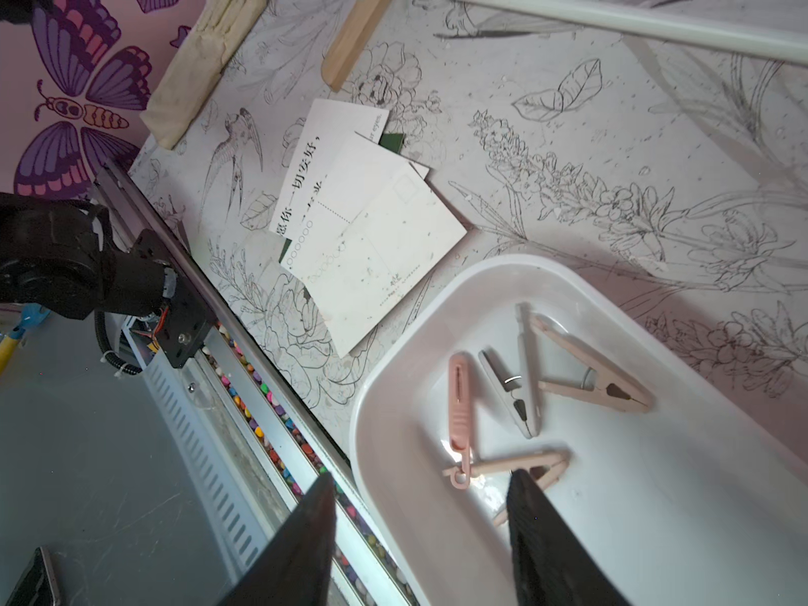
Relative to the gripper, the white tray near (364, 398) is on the left.
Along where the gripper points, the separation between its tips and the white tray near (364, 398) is 10 cm.
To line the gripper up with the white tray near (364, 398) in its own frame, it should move 4 cm to the left and 6 cm down.
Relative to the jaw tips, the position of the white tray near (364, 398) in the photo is higher.
